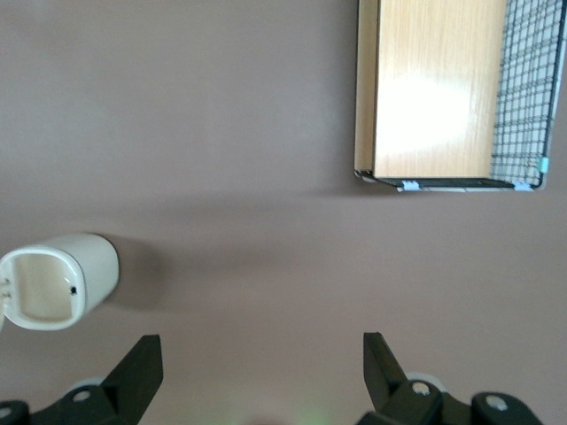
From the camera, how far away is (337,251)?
64.3cm

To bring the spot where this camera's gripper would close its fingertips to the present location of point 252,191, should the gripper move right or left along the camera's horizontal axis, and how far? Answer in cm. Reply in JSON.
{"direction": "left", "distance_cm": 5.3}

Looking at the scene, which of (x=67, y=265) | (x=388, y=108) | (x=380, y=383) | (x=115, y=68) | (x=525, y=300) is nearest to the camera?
(x=380, y=383)

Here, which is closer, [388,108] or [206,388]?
[388,108]

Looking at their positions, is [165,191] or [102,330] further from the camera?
[102,330]

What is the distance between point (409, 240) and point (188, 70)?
1.648ft

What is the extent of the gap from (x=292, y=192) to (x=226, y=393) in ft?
1.444

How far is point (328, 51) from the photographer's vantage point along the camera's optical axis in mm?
580

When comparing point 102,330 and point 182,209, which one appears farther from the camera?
point 102,330

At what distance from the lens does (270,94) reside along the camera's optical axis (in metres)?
0.594

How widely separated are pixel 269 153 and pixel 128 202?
280 millimetres

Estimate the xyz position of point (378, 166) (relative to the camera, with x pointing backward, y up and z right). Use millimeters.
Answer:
(-488, 66, 130)

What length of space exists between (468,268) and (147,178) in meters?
0.624

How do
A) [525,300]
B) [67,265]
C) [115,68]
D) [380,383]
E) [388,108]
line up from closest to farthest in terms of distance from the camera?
[380,383] → [388,108] → [67,265] → [115,68] → [525,300]

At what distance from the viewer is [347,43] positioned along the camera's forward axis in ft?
1.894

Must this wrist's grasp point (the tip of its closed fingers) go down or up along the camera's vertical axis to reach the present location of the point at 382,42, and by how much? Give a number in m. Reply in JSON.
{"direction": "up", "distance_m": 0.284}

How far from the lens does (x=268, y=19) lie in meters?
0.573

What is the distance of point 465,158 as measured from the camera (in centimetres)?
48.5

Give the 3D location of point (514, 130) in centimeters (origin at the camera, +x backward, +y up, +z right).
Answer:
(-42.5, 10.4, 28.5)

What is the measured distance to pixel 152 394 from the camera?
0.129 m

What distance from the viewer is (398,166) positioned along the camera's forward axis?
19.18 inches

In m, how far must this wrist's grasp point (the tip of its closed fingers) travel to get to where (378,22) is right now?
0.454

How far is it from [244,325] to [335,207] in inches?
11.52

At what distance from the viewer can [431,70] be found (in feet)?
1.533

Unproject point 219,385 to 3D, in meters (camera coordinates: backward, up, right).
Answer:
(-0.699, -0.356, -0.140)

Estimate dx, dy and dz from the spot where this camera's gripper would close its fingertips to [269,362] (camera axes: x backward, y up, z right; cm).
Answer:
(-53.3, -24.9, -2.6)

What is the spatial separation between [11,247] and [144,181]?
300 mm
